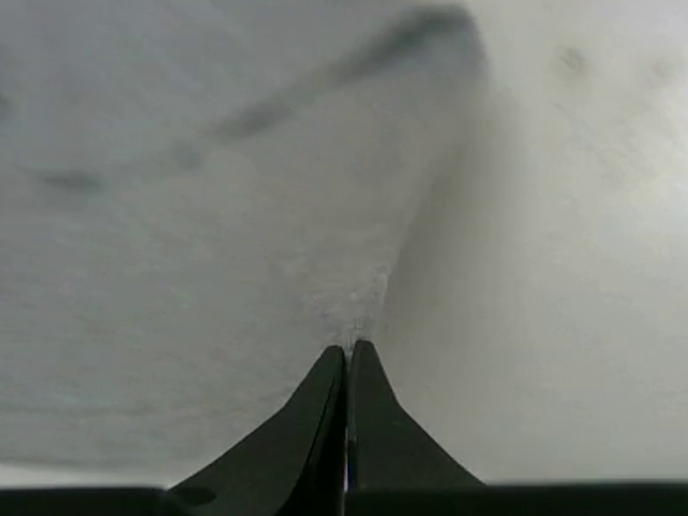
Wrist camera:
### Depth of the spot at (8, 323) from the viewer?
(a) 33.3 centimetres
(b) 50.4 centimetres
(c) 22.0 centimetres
a

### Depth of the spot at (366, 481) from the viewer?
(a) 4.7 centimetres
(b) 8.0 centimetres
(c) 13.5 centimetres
b

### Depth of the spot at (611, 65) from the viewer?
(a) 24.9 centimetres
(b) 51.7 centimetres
a

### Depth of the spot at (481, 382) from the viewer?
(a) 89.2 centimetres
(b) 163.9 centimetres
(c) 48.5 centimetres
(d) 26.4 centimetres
d

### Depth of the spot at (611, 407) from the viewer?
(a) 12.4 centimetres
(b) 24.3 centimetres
b

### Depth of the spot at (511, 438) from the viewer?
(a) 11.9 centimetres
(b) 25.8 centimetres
b

